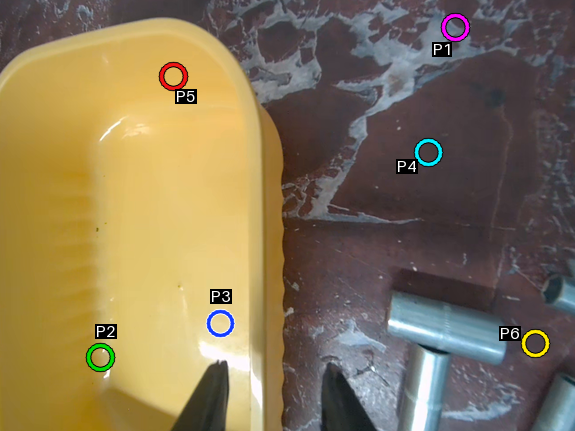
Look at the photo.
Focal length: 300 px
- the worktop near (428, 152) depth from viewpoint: 15.1 centimeters
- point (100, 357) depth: 21.4 centimeters
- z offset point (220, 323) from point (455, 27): 4.4 centimeters
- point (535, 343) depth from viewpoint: 14.6 centimeters
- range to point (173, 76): 15.1 centimeters
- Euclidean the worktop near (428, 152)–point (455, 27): 5.5 centimeters
